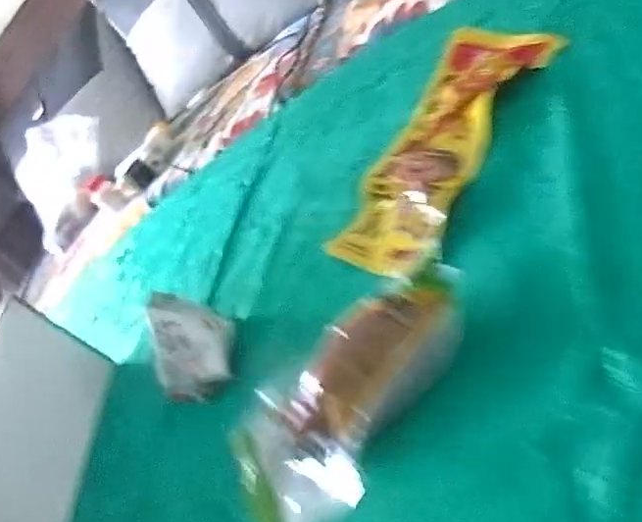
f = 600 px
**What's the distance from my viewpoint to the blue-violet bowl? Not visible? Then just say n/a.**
n/a

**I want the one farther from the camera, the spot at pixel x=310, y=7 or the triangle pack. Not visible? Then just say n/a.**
The spot at pixel x=310, y=7.

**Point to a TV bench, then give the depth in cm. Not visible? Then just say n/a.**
n/a

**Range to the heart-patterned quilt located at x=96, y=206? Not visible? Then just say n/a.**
n/a

